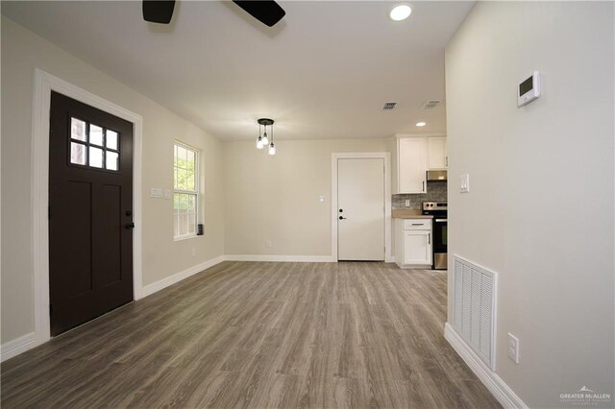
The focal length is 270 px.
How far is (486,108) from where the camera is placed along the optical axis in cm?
161

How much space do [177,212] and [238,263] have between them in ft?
5.36

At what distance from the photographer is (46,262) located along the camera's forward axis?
2131 millimetres

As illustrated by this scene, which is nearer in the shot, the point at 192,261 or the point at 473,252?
the point at 473,252

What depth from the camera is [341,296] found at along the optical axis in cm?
323

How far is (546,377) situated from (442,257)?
365cm

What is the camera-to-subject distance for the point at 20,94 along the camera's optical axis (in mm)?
1979

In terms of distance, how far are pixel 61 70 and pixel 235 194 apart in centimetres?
337

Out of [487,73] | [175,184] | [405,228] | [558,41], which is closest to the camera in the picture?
[558,41]

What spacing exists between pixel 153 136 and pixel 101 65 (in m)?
0.98

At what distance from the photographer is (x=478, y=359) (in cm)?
168

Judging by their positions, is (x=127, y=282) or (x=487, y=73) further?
(x=127, y=282)

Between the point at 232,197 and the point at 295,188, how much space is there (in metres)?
1.32

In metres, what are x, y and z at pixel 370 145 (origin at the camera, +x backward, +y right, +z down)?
(-5.23, 1.23, -1.16)

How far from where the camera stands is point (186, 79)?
2783 millimetres

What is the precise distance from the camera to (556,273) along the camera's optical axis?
1092 millimetres

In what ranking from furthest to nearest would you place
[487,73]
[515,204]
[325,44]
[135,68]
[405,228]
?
[405,228] → [135,68] → [325,44] → [487,73] → [515,204]

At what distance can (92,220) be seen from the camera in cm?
257

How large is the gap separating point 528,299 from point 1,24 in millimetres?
3630

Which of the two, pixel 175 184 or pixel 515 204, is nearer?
pixel 515 204

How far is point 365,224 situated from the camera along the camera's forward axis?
5223 millimetres

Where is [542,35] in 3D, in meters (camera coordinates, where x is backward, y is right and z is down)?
(-1.16, 1.02, -0.73)

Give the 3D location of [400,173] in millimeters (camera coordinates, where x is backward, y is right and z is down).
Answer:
(-4867, 1687, -568)
